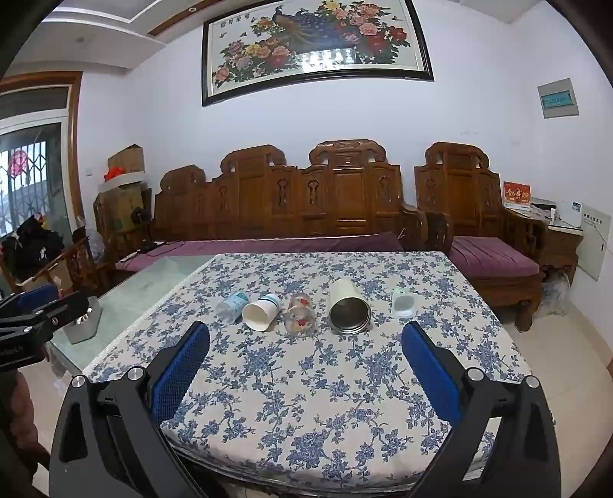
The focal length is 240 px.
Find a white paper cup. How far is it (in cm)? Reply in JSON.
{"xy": [258, 315], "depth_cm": 51.4}
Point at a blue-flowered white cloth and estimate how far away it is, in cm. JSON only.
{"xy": [328, 412], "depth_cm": 30.9}
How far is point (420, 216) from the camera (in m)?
0.93
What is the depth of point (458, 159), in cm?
128.8
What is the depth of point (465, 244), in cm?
113.1
